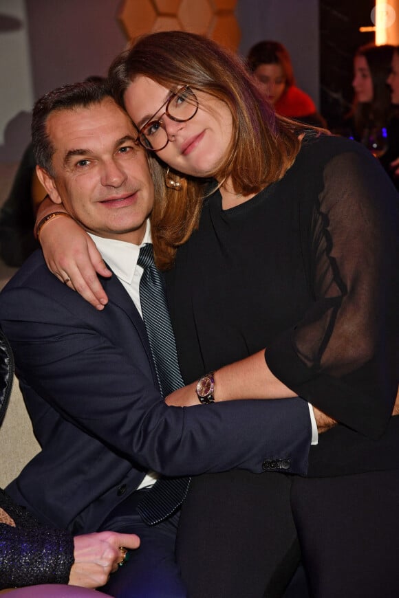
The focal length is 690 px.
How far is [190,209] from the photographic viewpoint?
1849mm

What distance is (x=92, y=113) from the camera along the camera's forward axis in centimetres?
186

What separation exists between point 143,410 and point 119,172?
66cm

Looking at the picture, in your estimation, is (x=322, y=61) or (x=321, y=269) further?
(x=322, y=61)

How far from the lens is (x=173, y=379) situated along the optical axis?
5.96 ft

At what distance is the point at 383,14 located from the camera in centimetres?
608

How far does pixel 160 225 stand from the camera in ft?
6.22

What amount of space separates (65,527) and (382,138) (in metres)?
2.59

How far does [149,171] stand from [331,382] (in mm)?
834

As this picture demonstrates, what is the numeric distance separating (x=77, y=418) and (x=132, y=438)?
17 cm

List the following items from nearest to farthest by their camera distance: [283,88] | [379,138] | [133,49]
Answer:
1. [133,49]
2. [379,138]
3. [283,88]

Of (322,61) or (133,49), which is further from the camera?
(322,61)

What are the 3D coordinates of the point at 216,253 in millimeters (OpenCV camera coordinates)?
(42, -112, 1721)

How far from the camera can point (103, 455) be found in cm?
178

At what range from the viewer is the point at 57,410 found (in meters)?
1.83

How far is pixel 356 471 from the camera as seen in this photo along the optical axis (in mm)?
1519

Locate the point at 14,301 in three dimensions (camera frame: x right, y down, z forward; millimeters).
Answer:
(-454, 6, 1695)

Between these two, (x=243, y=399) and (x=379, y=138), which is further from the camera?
(x=379, y=138)

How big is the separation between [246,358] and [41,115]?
920 millimetres

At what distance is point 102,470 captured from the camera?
178 cm

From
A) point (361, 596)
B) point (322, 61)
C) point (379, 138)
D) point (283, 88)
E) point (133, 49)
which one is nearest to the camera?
point (361, 596)

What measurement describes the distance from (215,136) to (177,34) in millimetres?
264

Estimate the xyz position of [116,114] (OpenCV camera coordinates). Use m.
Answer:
(-0.22, -0.50, 1.87)
